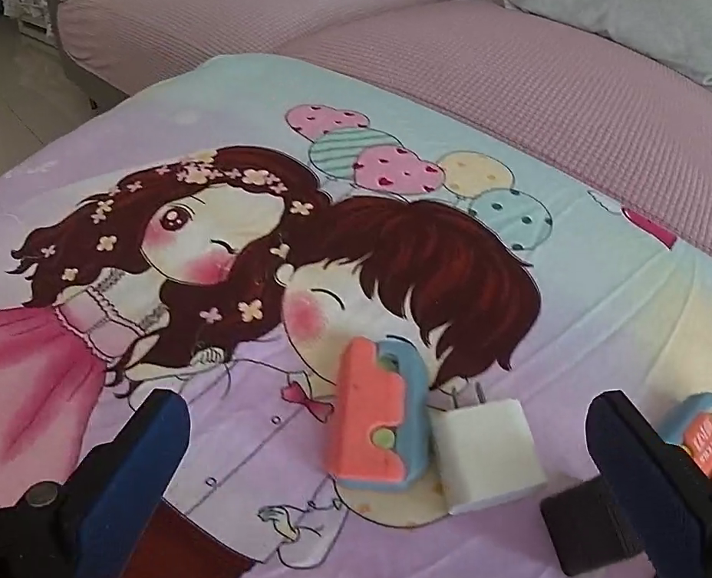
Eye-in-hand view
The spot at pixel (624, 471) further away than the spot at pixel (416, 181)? No
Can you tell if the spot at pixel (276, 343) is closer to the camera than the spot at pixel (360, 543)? No
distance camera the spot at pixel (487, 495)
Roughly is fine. 0.17 metres
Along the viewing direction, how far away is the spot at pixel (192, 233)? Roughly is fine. 0.27 metres
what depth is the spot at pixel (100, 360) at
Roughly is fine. 0.22 metres
